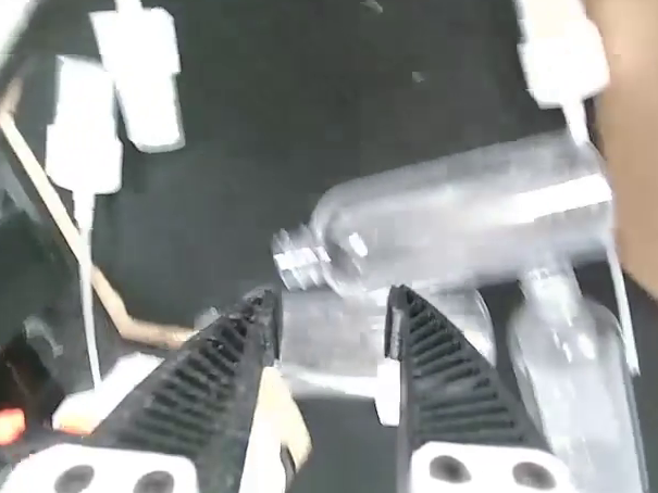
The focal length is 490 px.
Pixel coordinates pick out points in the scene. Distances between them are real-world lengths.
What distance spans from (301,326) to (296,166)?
7.2cm

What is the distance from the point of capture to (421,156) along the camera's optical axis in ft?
0.622

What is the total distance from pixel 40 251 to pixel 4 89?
65mm

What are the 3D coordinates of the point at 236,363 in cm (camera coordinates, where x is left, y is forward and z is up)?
(1.9, 10.4, -2.5)

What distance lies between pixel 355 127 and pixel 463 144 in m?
0.042

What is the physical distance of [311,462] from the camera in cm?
25.7

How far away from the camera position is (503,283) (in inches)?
8.46

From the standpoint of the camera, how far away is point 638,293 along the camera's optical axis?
221mm

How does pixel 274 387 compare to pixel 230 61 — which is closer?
pixel 230 61

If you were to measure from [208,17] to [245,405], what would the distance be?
132 mm

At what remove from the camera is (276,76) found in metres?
0.177

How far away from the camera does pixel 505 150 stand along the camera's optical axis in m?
0.189

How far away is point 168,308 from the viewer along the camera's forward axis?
8.51 inches

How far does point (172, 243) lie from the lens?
203 millimetres

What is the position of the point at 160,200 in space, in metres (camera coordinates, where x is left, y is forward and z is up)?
(0.067, 0.195, 0.018)

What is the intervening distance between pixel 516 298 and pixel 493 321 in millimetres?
15

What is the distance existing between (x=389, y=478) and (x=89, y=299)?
0.176 meters

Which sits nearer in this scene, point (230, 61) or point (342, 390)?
point (230, 61)

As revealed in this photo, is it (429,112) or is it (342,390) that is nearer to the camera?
(429,112)

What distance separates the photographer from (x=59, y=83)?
177 millimetres

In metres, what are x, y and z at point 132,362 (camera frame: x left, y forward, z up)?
(0.090, 0.226, -0.053)
